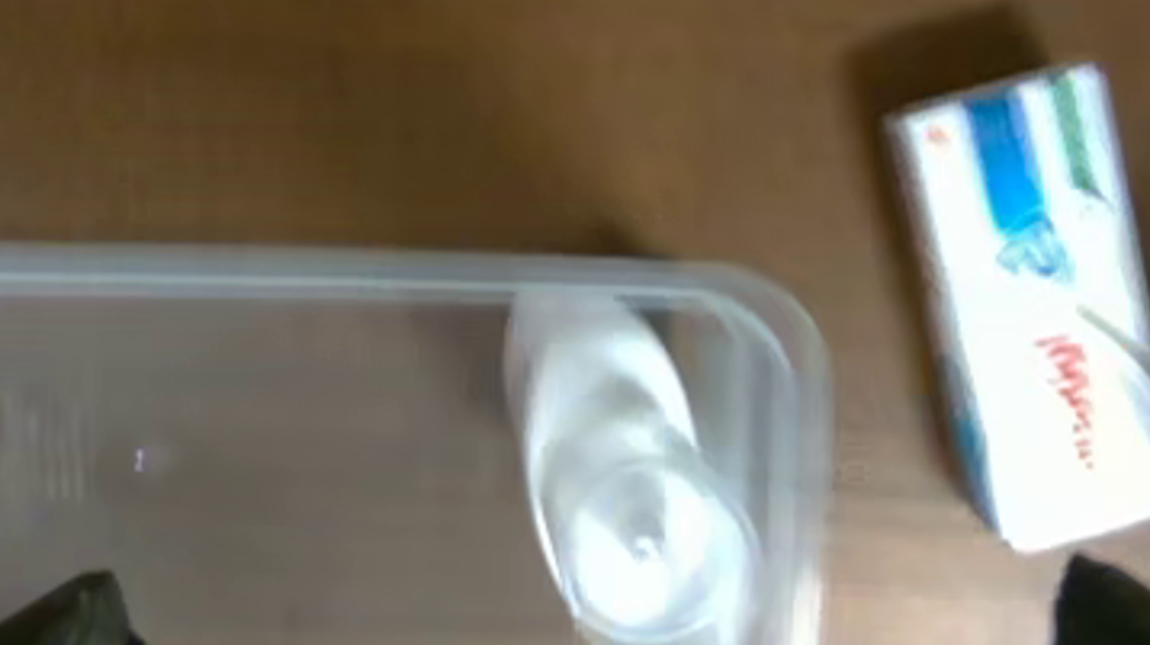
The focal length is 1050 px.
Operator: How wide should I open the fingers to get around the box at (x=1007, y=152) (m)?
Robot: 0.055
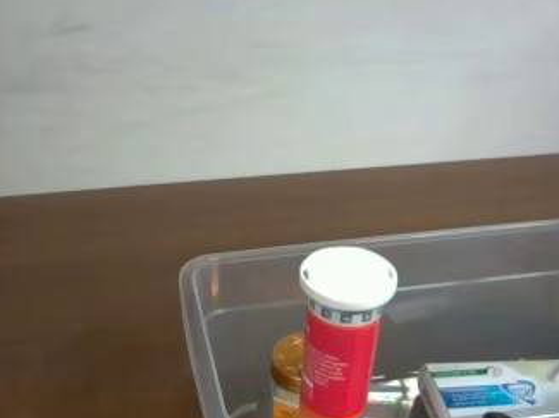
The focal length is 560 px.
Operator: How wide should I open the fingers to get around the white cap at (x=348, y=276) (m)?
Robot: 0.034
